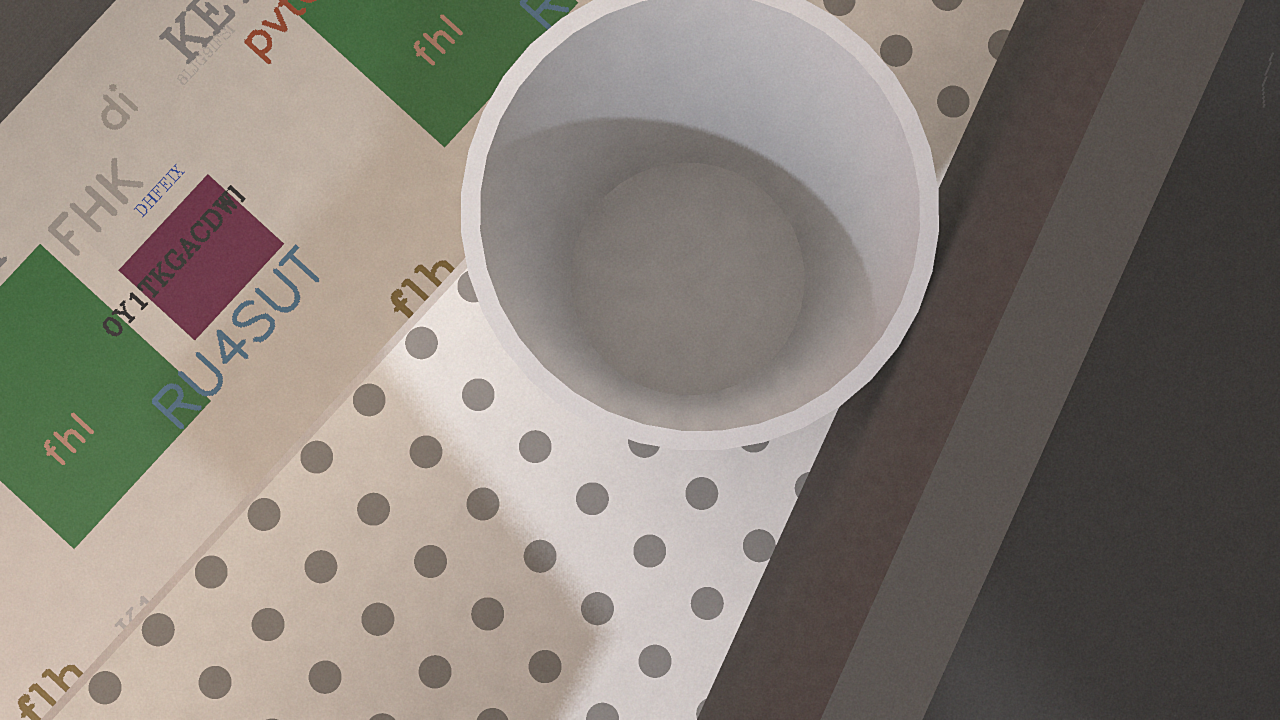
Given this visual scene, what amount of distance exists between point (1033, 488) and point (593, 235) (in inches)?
3.96

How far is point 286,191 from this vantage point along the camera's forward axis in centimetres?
111.7

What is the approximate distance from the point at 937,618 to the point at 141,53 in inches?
36.46

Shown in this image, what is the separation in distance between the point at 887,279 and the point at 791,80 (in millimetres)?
40

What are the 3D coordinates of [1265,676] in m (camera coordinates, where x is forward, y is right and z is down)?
(0.467, 0.123, 0.062)

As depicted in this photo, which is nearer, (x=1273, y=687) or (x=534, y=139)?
(x=534, y=139)

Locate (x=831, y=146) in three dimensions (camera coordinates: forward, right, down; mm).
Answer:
(416, 34, -37)

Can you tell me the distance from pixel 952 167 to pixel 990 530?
0.218m

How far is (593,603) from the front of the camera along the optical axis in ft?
1.546

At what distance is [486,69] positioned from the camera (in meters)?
1.121

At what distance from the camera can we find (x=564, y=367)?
39.5cm

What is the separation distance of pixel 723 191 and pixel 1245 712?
145 millimetres

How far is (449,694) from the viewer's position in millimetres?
470

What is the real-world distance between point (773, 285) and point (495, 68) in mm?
668

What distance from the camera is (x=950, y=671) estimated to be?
1.533 feet

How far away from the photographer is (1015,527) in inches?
18.47

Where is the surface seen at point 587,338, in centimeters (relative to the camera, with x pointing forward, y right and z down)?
(47.1, -1.0, -0.4)

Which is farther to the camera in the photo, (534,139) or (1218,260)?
(1218,260)

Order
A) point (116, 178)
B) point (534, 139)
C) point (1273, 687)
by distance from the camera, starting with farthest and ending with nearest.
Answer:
point (116, 178)
point (1273, 687)
point (534, 139)

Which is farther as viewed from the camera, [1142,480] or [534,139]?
[1142,480]

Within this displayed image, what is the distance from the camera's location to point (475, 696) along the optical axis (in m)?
0.470

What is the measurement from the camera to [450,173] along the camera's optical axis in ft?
3.667

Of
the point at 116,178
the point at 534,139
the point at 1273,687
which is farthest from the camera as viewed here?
the point at 116,178
